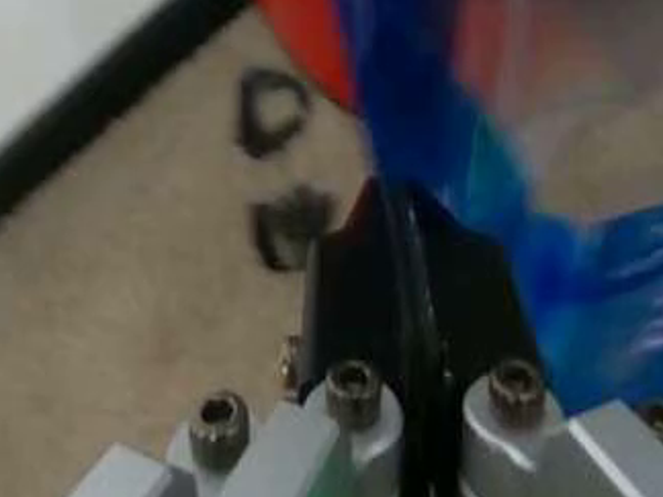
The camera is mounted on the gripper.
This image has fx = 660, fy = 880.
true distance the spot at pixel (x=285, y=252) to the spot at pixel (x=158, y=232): 10.8 cm
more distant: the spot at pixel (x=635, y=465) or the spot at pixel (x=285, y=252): the spot at pixel (x=285, y=252)
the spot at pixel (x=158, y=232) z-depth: 50.4 cm
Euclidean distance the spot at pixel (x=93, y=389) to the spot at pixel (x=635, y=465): 46.2 cm
